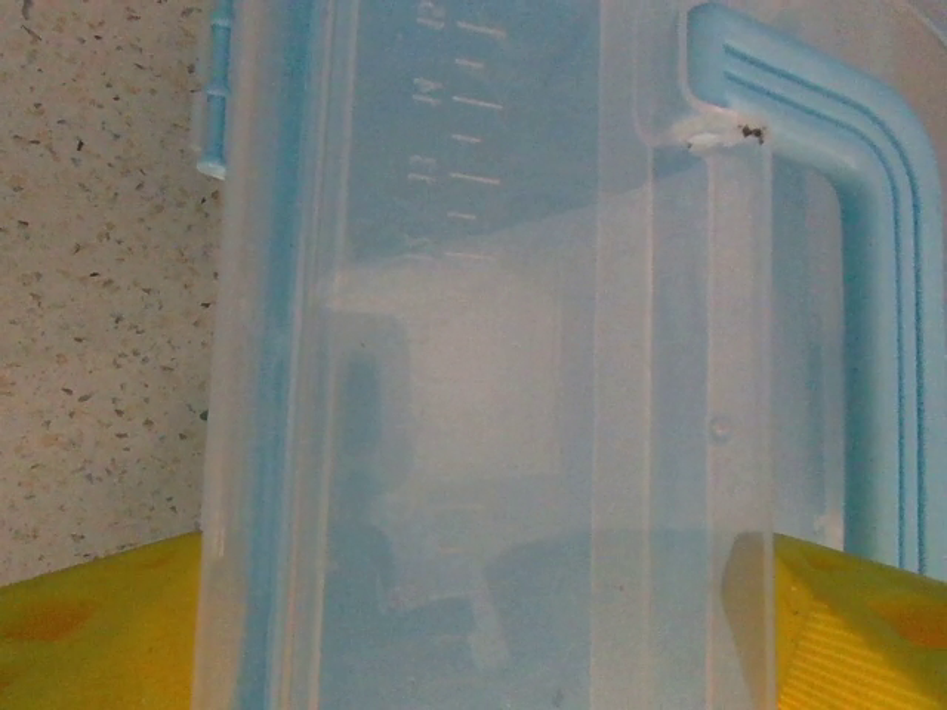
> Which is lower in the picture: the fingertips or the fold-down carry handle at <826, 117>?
the fingertips
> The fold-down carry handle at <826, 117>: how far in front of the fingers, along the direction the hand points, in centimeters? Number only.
5.2
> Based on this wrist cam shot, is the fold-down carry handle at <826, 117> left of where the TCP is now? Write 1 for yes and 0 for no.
0
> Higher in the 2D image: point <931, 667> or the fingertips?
the fingertips
